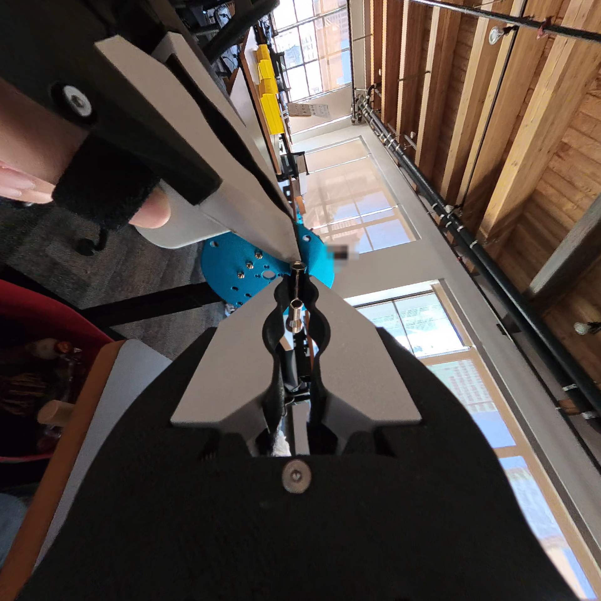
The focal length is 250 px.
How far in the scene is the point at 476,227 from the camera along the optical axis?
416.9cm

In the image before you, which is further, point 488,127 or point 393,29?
point 393,29

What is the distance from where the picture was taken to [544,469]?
261.0 cm

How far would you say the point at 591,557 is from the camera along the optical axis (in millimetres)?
2237

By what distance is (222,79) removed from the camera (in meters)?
2.610

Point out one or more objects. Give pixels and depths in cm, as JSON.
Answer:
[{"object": "black glove", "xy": [104, 192], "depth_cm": 8.2}, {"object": "plate", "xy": [240, 265], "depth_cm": 14.2}]

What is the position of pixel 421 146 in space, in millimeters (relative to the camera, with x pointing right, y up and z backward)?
(2292, 2909, -4778)

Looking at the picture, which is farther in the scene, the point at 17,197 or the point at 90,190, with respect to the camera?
the point at 17,197

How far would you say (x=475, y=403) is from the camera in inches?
130.65

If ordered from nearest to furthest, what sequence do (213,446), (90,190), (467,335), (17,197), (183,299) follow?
1. (213,446)
2. (90,190)
3. (17,197)
4. (183,299)
5. (467,335)

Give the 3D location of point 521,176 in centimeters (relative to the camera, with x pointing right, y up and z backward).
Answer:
(242.3, 135.8, -275.9)

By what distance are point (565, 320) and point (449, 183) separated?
2526 millimetres

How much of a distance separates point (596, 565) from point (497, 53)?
5174 millimetres

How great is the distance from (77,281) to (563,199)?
4034 millimetres

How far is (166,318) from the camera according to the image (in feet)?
4.842

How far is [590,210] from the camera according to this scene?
6.548ft

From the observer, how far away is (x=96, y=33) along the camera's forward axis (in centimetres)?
6.2

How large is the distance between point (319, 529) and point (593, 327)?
3680mm
